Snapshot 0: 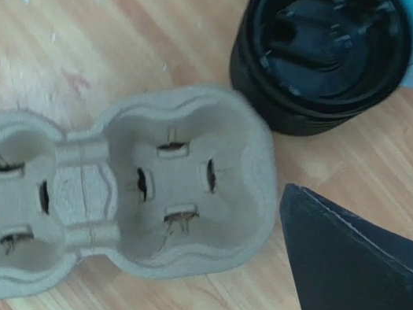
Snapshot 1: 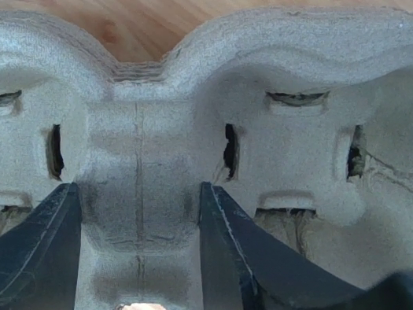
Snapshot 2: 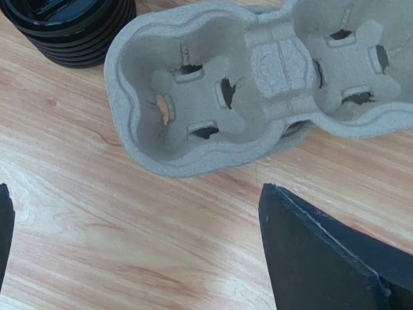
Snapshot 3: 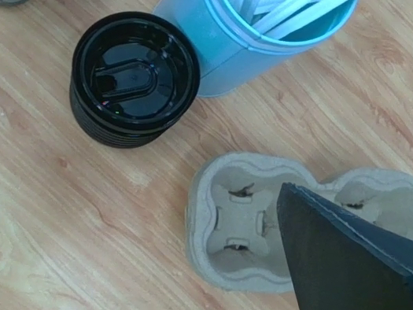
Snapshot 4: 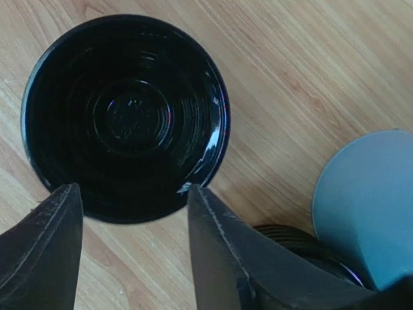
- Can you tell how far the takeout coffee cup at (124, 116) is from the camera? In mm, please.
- 254 millimeters
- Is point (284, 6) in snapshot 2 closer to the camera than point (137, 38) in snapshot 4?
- No
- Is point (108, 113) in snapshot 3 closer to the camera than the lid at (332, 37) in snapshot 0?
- No
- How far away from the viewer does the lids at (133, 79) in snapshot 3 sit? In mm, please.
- 362 millimeters
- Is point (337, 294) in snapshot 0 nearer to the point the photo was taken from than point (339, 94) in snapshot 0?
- Yes
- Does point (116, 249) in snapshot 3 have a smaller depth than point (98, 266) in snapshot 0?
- No
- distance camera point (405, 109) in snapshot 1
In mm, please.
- 170 millimeters
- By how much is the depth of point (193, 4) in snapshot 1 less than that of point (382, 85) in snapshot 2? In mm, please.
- 160 millimeters
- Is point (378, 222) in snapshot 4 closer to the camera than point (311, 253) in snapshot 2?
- No
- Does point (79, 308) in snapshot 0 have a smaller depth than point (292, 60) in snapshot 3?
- Yes
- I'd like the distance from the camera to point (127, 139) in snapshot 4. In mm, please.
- 255 millimeters
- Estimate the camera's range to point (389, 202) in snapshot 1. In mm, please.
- 181 millimeters
